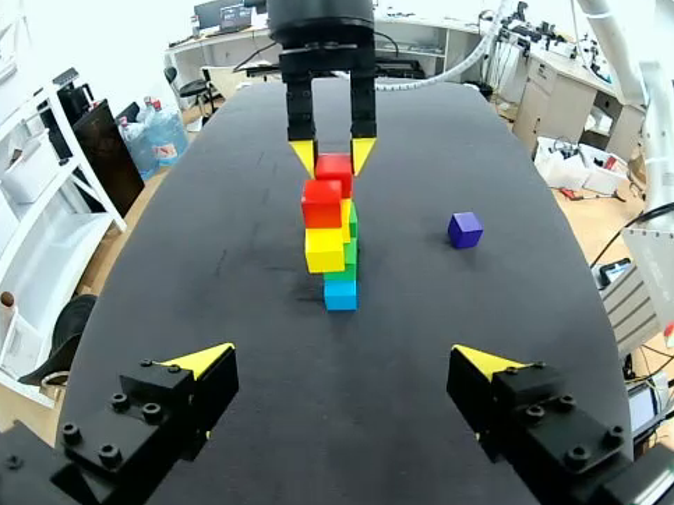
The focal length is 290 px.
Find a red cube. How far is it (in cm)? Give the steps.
Location: (320, 201)
Opposite edges: (321, 180), (321, 228)
Size in the image = 228 - 180 = 48 px
True size ≈ 3.9 cm
Distance from the camera = focal length · true size / size in the image = 290 · 3.9 / 48 = 23.6 cm
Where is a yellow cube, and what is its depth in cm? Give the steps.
Location: (323, 249)
Opposite edges: (324, 229), (324, 272)
Size in the image = 272 - 229 = 43 px
True size ≈ 3.6 cm
Distance from the camera = focal length · true size / size in the image = 290 · 3.6 / 43 = 24.3 cm
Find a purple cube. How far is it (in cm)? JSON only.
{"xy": [465, 229], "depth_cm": 31.7}
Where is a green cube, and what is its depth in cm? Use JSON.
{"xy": [348, 278], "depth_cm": 27.2}
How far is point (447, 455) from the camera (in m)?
0.192
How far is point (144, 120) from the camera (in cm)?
162.0
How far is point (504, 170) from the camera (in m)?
0.442
